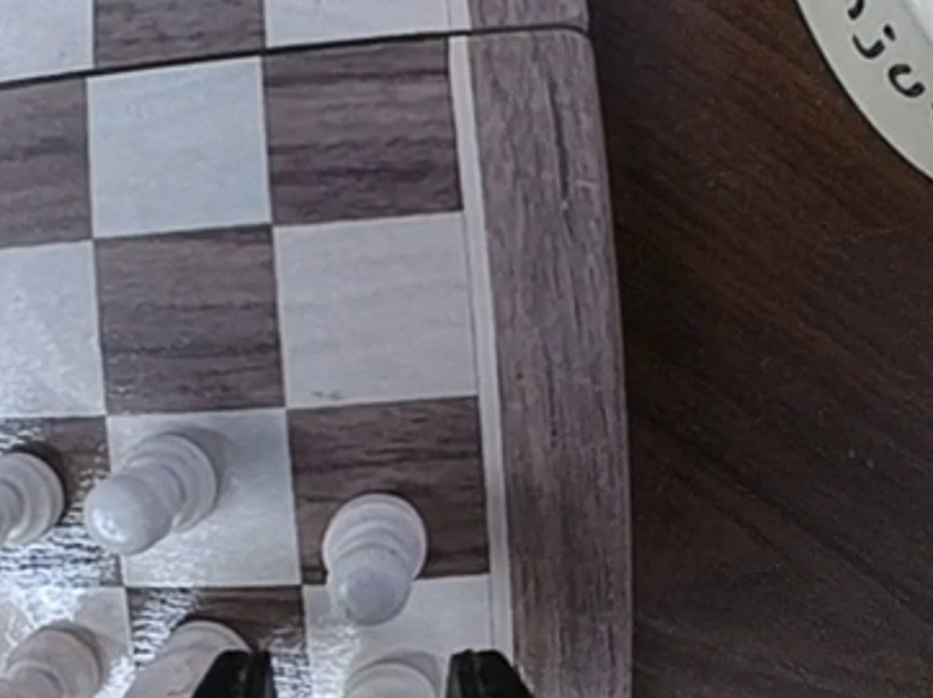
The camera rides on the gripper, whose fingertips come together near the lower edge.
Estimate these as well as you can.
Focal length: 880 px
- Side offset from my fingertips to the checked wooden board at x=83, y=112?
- 47 mm to the left
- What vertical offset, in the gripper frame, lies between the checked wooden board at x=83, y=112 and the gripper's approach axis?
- 47 mm up
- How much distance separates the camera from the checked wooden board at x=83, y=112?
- 145 mm
